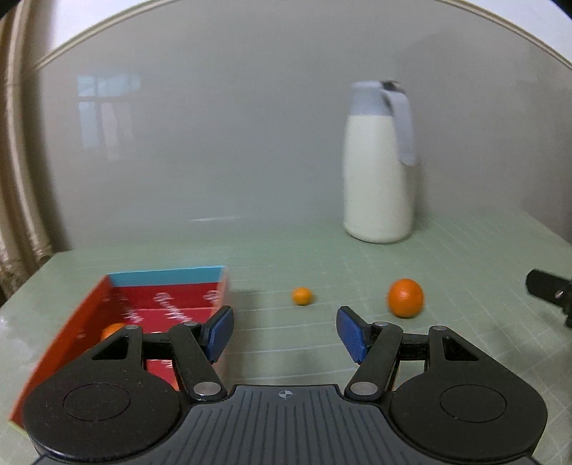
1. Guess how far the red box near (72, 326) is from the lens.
approx. 21 centimetres
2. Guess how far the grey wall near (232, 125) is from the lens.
approx. 47 centimetres
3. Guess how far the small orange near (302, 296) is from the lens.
approx. 31 centimetres
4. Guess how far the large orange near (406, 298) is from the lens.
approx. 26 centimetres
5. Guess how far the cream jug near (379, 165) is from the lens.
approx. 38 centimetres
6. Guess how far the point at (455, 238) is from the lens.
approx. 43 centimetres
